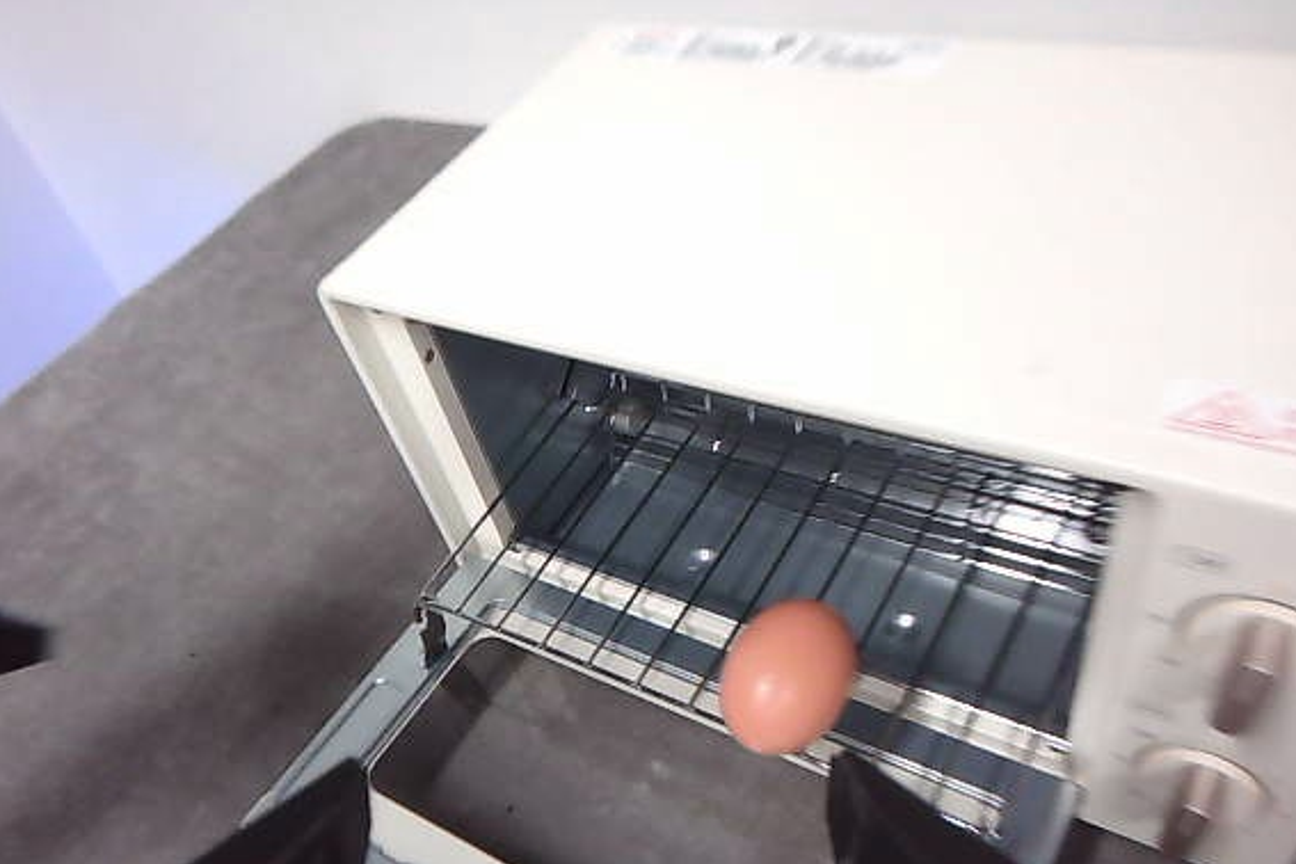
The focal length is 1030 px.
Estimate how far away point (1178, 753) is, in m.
0.315
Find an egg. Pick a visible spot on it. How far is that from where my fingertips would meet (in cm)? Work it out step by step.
Where the fingertips would meet: pixel (604, 788), depth ≈ 12.3 cm
Egg: pixel (789, 673), depth ≈ 36.2 cm
Forward = object depth - fingertip depth = 36.2 - 12.3 = 23.9 cm
Right of the fingertips ≈ 6.7 cm
Down from the fingertips ≈ 1.7 cm
Total distance = sqrt(forward^2 + right^2 + down^2) = sqrt(23.9^2 + 6.7^2 + 1.7^2) = 24.9 cm
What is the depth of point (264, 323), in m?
0.768
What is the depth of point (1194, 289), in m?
0.284
